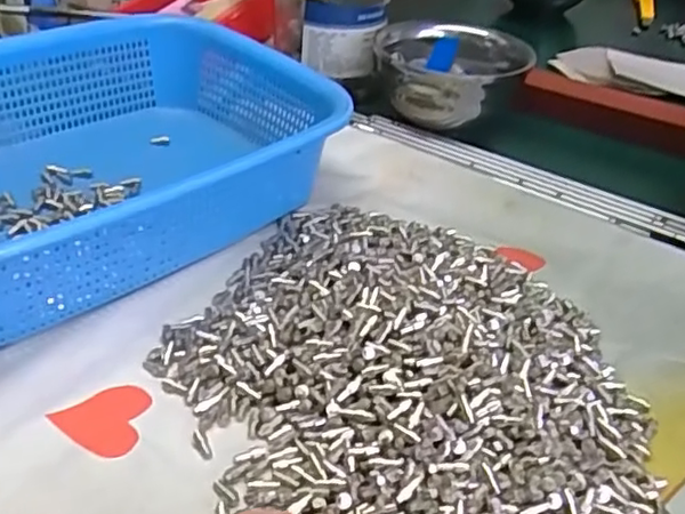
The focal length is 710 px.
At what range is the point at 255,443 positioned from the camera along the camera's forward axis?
1.014 ft

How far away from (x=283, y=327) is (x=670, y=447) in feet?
0.611

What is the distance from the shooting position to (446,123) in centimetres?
55.9

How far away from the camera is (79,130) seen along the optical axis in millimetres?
515

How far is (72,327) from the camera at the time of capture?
1.178 feet

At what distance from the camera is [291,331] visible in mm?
348

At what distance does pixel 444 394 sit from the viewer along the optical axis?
311mm

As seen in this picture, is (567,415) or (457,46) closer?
(567,415)

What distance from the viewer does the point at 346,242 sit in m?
0.404

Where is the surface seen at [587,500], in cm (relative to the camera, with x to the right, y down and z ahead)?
(9.8, 9.7, 28.5)

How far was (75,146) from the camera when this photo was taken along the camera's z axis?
51.6cm

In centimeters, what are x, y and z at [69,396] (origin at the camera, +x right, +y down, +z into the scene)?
(-12.4, 6.3, 32.3)

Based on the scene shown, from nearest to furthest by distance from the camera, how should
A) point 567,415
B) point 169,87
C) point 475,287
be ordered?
point 567,415 < point 475,287 < point 169,87

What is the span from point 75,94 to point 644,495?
43.0cm

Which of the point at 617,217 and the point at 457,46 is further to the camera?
the point at 457,46

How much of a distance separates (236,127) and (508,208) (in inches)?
8.27

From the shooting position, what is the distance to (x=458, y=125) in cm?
55.6

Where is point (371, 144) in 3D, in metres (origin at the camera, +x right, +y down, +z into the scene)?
(0.021, -0.083, 0.525)

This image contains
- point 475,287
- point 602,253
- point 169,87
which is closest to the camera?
point 475,287

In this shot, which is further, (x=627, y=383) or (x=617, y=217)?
(x=617, y=217)

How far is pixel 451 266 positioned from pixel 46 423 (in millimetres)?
218

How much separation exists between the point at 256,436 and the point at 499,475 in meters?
0.104

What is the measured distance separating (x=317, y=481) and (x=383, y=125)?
1.149 ft
